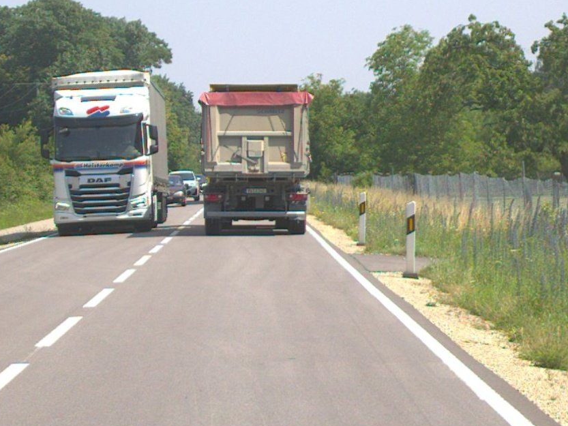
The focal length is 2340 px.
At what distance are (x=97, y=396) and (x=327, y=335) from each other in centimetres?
624

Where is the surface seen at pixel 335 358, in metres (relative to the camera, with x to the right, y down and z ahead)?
(0.42, 1.18, 19.16)

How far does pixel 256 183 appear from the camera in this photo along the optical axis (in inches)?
2168

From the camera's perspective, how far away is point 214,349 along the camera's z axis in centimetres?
2000

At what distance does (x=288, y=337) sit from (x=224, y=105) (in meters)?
33.3

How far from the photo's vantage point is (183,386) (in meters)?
16.5

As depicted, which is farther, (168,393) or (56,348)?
(56,348)

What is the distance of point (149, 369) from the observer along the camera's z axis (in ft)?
58.4

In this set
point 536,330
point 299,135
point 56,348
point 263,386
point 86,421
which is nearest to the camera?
point 86,421

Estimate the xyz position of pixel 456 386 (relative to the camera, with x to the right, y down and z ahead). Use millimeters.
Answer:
(1230, 1228, 16692)

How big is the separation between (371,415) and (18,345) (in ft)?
19.9

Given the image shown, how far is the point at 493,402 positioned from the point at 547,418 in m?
1.17

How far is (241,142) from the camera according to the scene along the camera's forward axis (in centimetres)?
5438

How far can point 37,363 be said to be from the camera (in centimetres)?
1821

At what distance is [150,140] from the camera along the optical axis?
2450 inches

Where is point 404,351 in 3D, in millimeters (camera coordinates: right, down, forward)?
(1016, 1165, 19841)

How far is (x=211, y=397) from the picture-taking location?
51.5ft

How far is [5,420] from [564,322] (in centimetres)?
864

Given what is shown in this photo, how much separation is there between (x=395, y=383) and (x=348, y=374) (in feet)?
2.50

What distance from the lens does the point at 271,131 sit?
2142 inches

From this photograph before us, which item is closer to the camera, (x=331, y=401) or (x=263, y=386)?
(x=331, y=401)

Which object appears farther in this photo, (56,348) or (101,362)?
(56,348)

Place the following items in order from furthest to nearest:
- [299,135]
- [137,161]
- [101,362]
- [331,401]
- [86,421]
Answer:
1. [137,161]
2. [299,135]
3. [101,362]
4. [331,401]
5. [86,421]
